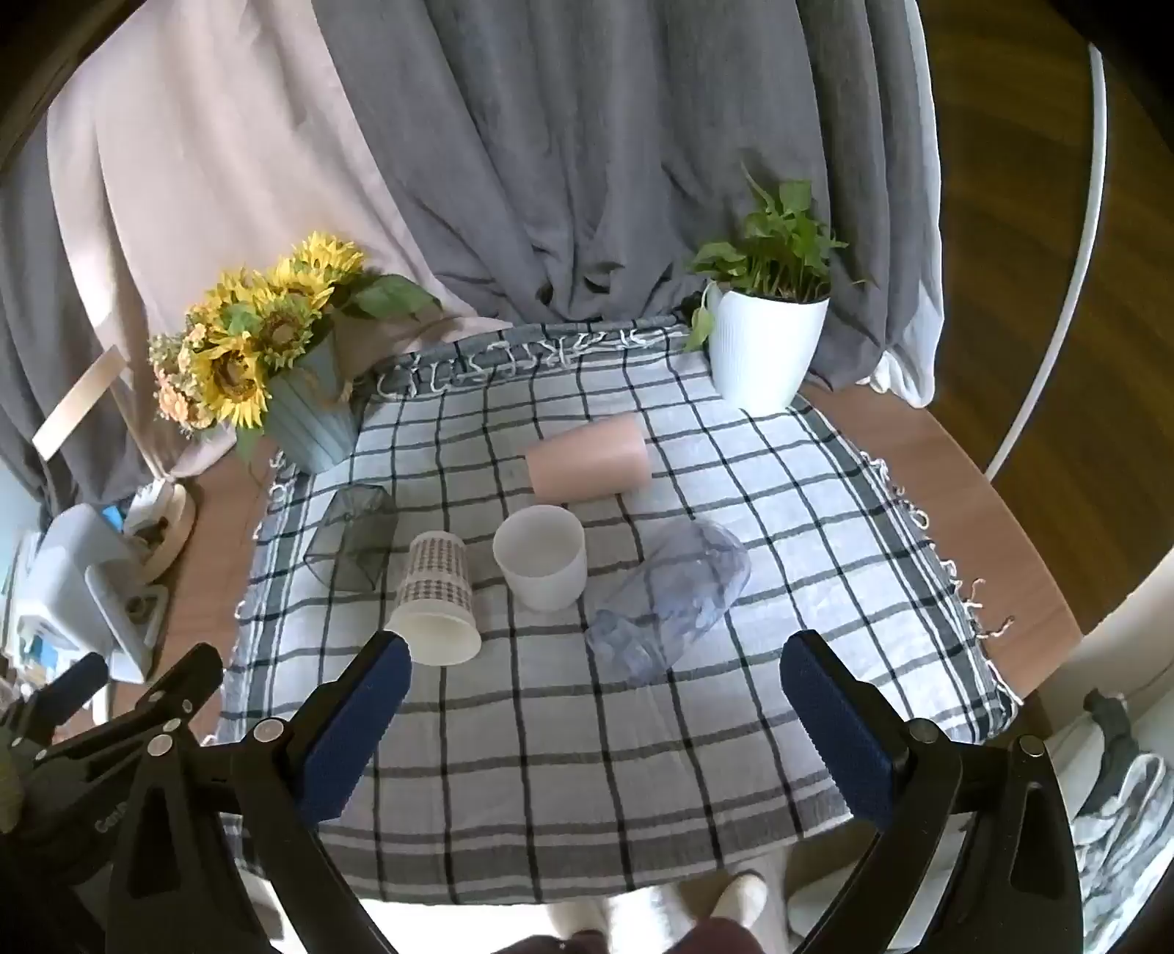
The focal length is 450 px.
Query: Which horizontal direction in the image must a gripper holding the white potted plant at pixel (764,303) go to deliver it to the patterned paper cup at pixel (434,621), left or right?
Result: left
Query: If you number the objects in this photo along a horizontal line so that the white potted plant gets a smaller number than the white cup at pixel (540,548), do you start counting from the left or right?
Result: right
